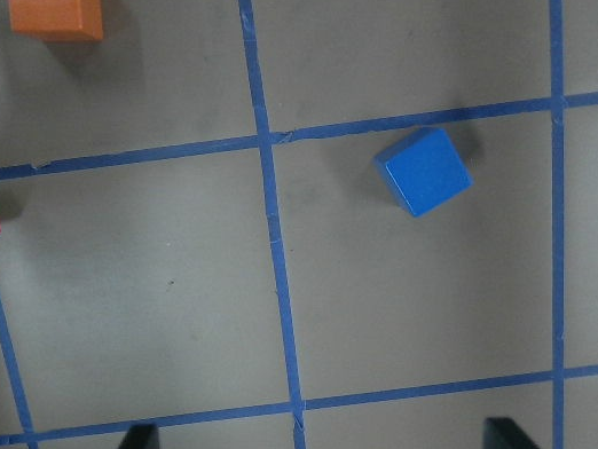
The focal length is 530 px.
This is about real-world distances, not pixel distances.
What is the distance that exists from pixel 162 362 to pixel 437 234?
0.26m

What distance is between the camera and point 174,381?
1.538 feet

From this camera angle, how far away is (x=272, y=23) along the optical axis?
1.367 ft

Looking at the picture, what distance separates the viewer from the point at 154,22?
412mm

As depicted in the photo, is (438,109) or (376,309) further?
(376,309)

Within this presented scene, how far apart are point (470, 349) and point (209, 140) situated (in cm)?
29.1

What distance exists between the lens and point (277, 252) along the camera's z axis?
451mm

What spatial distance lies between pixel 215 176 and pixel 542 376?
0.34 meters

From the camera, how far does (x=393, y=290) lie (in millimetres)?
463

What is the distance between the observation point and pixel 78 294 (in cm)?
45.0

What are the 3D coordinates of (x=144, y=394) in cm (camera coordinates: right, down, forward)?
(-13.8, 15.3, 47.0)

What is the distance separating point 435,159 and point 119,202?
253 mm

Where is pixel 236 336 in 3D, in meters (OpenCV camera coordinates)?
(-0.055, 0.098, 0.464)

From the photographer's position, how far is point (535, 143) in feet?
1.46

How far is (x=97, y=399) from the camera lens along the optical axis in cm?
46.9

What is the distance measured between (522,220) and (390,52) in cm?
17.9

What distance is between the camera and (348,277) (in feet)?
1.50

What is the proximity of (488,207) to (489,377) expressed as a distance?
15.5 cm

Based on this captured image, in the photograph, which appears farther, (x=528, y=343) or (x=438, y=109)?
(x=528, y=343)

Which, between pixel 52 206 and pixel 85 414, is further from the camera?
pixel 85 414

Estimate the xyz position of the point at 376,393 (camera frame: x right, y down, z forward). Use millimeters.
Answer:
(70, 153, 480)
